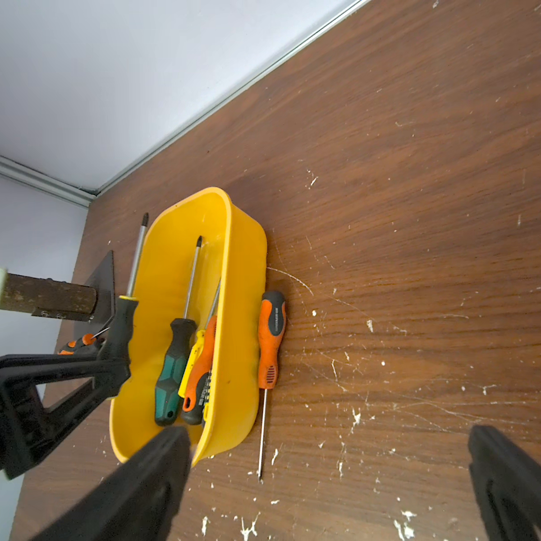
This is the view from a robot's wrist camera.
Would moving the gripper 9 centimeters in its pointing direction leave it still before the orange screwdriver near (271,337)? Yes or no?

yes

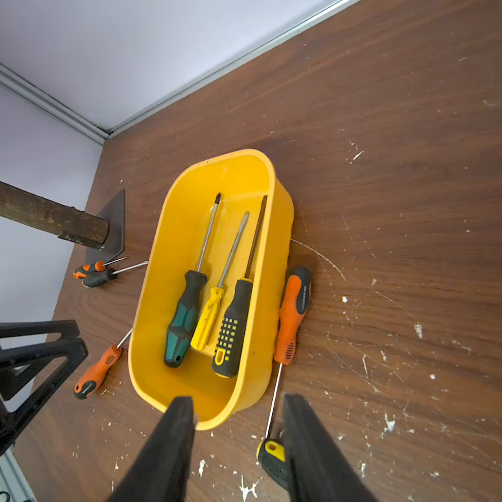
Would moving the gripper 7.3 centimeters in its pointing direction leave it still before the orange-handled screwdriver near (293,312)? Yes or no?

yes

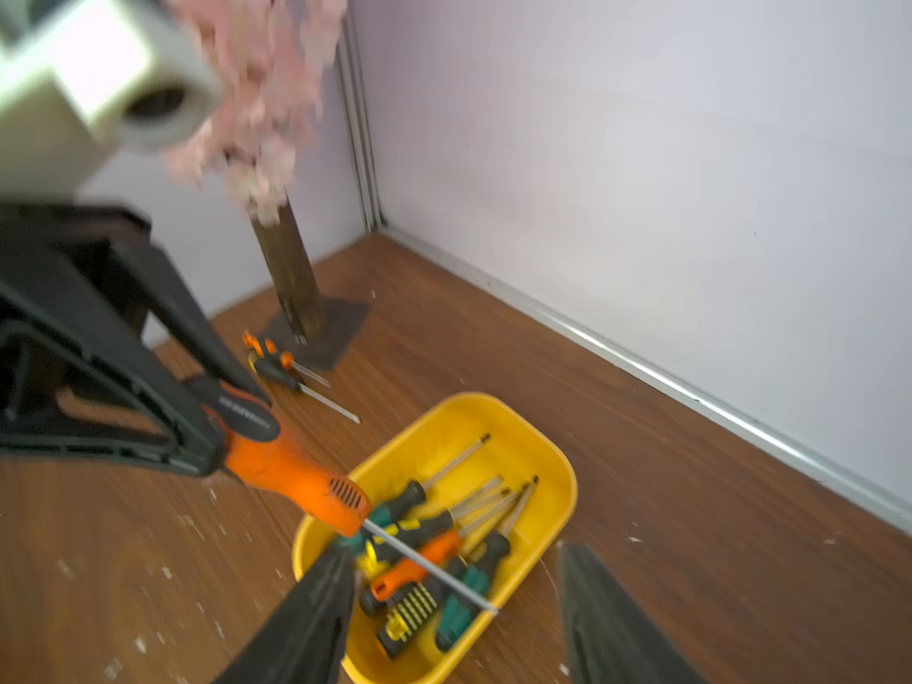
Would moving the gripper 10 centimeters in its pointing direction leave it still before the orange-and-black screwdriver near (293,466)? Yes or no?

no

